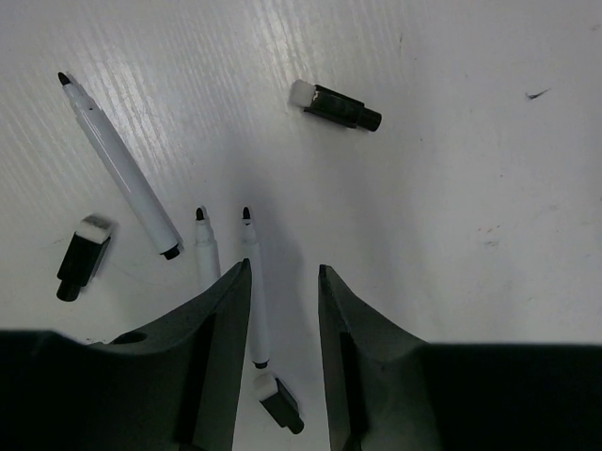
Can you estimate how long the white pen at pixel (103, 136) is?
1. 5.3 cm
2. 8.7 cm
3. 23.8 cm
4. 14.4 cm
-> 2. 8.7 cm
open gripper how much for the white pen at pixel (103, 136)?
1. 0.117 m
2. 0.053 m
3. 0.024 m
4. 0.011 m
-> 4. 0.011 m
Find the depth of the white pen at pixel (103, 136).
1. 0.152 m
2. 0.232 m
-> 1. 0.152 m
